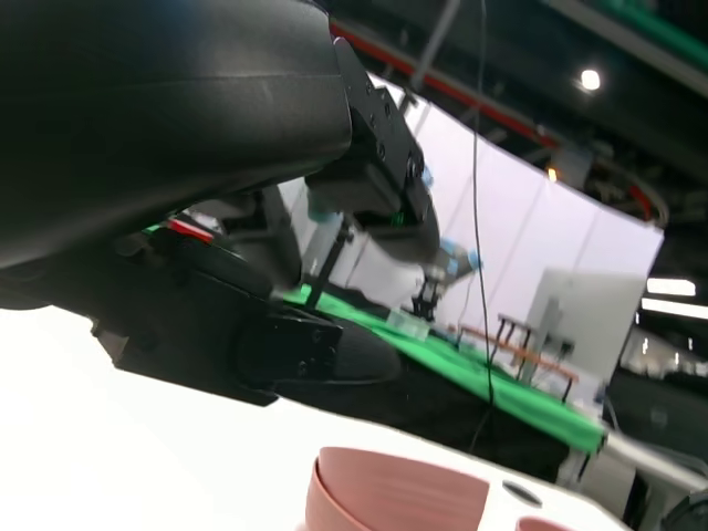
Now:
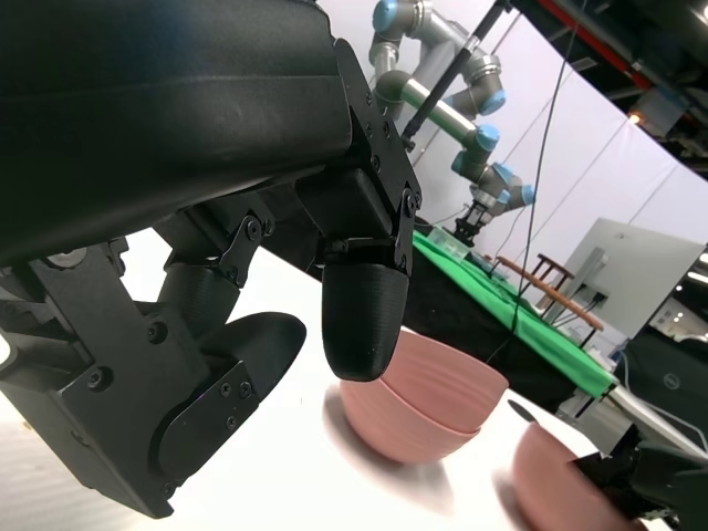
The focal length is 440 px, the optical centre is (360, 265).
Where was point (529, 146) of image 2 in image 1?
[465, 215]
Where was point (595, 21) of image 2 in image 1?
[495, 100]
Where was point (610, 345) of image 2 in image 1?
[590, 390]
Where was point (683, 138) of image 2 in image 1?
[598, 184]
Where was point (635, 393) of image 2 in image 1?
[628, 434]
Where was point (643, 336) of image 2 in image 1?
[618, 377]
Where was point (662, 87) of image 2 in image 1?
[567, 144]
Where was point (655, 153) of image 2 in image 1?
[579, 200]
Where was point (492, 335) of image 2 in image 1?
[473, 408]
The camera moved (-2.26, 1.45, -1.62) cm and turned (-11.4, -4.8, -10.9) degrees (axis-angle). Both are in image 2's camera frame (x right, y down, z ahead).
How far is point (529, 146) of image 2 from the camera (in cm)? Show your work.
Match in image 1: (465, 215)
Lens distortion: small
Corrected for the turn = (465, 215) rotated by (11.4, 4.8, 10.9) degrees = (527, 147)
Parallax in x = 527 - 529 = -2 px, too small to triangulate
Depth by eye ~ 213.2 cm
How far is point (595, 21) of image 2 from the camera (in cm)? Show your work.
Match in image 1: (495, 100)
Lens distortion: small
Corrected for the turn = (495, 100) rotated by (11.4, 4.8, 10.9) degrees = (594, 21)
Parallax in x = 594 - 595 = -1 px, too small to triangulate
Depth by eye ~ 288.6 cm
